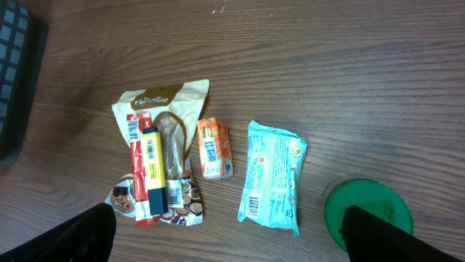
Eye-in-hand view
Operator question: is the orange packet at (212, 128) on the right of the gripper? Nope
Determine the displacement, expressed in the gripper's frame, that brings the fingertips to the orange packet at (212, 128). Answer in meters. The hand-frame displacement from the fingertips to the orange packet at (212, 128) is 0.024 meters left, 0.049 meters down and 0.197 meters forward.
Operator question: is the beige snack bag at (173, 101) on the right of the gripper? Nope
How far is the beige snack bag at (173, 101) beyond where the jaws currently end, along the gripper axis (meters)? That'd be 0.248 meters.
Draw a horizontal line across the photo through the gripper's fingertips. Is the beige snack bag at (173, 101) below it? Nope.
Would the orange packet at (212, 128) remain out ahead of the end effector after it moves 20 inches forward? Nope
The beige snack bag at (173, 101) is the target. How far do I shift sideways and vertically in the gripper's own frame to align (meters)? The gripper should go 0.083 meters left and 0.031 meters down.
